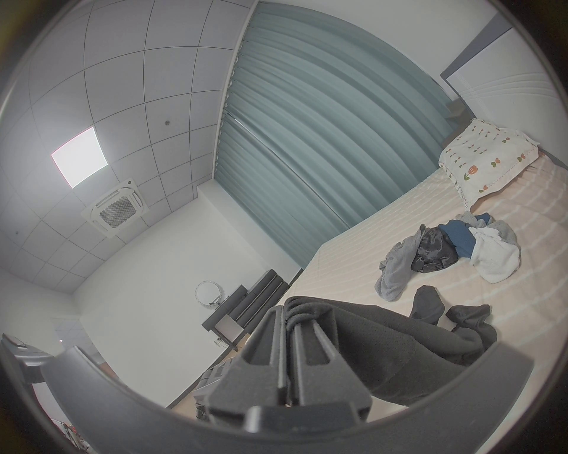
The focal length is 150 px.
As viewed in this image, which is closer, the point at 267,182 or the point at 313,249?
the point at 267,182

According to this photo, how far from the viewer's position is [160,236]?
2684 millimetres

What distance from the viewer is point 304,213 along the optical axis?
227.7 centimetres

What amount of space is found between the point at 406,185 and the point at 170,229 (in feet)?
13.042

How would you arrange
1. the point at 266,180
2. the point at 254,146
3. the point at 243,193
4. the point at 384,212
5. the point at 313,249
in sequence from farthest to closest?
1. the point at 243,193
2. the point at 313,249
3. the point at 266,180
4. the point at 254,146
5. the point at 384,212

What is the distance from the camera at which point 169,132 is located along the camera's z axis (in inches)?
61.98

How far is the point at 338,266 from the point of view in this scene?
1.070 m

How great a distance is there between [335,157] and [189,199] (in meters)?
3.185

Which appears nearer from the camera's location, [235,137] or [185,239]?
[235,137]

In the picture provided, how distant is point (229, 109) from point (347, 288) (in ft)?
8.845

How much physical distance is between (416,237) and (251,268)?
3058 millimetres

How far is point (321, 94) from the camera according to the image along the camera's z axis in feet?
3.891

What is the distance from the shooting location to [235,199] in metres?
3.260

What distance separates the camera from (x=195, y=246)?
290.6 centimetres

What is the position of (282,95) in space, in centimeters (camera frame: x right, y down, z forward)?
(-1.3, -148.5, 139.1)

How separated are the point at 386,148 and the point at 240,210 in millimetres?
2832

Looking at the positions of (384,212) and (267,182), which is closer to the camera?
(384,212)

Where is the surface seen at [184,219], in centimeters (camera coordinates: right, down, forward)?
(-217.8, -17.5, 302.3)

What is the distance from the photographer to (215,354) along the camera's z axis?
2192 millimetres

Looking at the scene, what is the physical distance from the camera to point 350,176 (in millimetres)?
1541

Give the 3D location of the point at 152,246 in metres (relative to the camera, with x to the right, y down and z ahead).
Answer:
(-2.687, 0.399, 2.528)

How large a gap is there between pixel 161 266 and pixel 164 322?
3.475 ft

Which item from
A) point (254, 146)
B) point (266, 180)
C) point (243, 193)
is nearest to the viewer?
point (254, 146)
